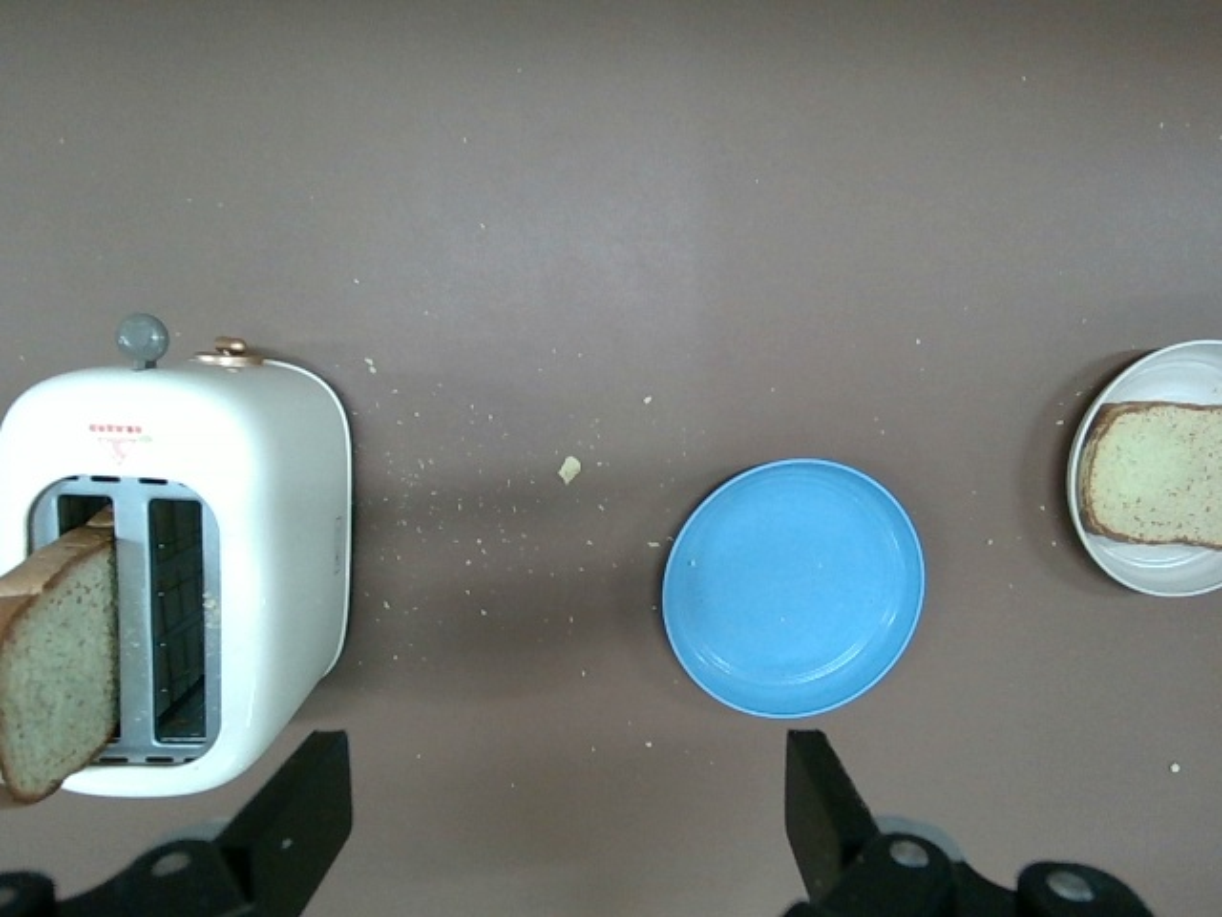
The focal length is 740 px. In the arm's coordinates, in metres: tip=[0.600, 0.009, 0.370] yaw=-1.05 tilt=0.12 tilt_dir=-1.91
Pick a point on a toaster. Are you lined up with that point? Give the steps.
Toaster: at (268, 537)
Spot straight below the gripper: (562, 460)
Offset right in the image ≈ -0.150 m
Offset up in the image ≈ -0.008 m
Image right, in the arm's axes = (cos(yaw), sin(yaw)) = (cos(-1.05), sin(-1.05)) = (0.498, -0.867)
Image up, in the arm's axes = (-sin(yaw), cos(yaw)) = (0.867, 0.498)
Move = offset right × image right + offset up × image up = -0.150 × (0.498, -0.867) + (-0.008) × (0.867, 0.498) = (-0.082, 0.126) m
Target = tip + move = (0.600, 0.009) + (-0.082, 0.126) = (0.518, 0.135) m
Distance to move = √((-0.082)² + 0.126²) = 0.150 m
Lined up (within 0.02 m)? 0.150 ≥ 0.02, so no
